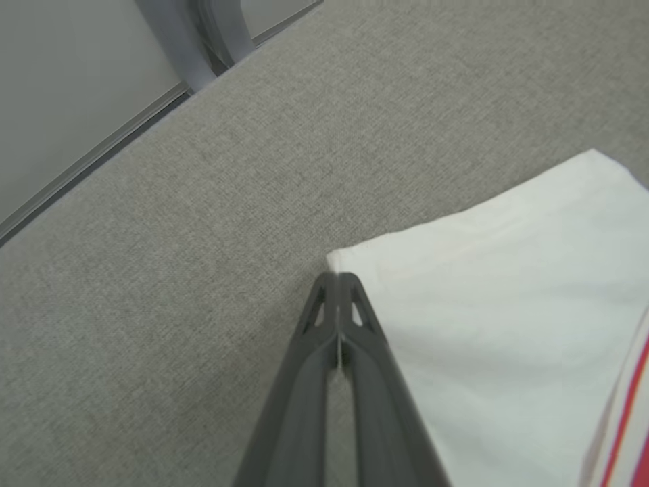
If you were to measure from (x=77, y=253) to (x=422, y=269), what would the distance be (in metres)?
0.143

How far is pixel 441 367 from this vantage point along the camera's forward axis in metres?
0.121

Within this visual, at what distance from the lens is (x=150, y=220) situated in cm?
14.3

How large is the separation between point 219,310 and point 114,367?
0.145 ft

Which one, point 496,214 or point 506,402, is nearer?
point 506,402

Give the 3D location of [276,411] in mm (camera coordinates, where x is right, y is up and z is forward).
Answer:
(-9, -32, 61)

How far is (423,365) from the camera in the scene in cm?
12.0

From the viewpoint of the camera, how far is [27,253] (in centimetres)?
14.3

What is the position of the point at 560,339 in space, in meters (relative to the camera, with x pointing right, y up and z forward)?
(0.092, -0.037, 0.119)

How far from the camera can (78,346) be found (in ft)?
0.420

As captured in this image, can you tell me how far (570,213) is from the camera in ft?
0.441

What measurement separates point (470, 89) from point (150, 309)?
176mm

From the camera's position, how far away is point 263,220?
0.462ft

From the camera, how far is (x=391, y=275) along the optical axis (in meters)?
0.130

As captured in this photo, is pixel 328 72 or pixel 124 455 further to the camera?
pixel 328 72

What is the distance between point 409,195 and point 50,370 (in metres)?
0.159

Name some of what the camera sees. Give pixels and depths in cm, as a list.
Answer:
- white sleeve (508, 304): 12.5 cm

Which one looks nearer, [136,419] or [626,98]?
[136,419]
